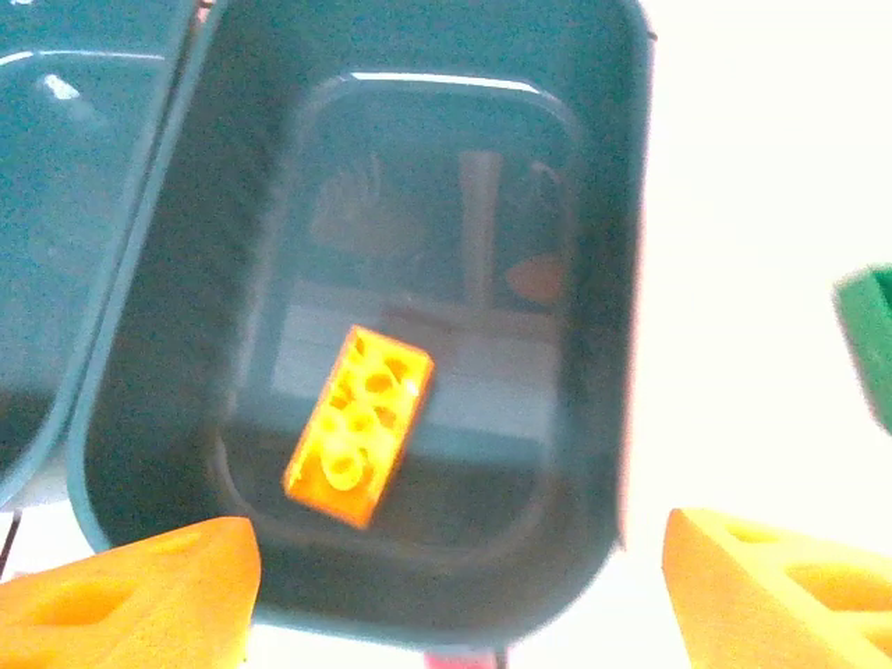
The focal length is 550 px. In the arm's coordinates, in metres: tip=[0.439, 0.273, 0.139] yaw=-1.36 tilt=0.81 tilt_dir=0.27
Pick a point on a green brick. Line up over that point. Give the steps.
Green brick: at (871, 342)
Spot straight below the gripper: (476, 540)
Error right in the picture ≈ 0.150 m
Error up in the picture ≈ 0.067 m
Picture right, in the arm's axes = (cos(yaw), sin(yaw)) = (cos(-1.36), sin(-1.36)) = (0.209, -0.978)
Picture up, in the arm's axes = (-sin(yaw), cos(yaw)) = (0.978, 0.209)
Move = error right × picture right + error up × picture up = 0.150 × (0.209, -0.978) + 0.067 × (0.978, 0.209) = (0.097, -0.133) m
New position = tip + move = (0.439, 0.273) + (0.097, -0.133) = (0.536, 0.140) m
Distance to move = √(0.097² + (-0.133)²) = 0.165 m
Already lined up (within 0.02 m)? 0.165 ≥ 0.02, so no
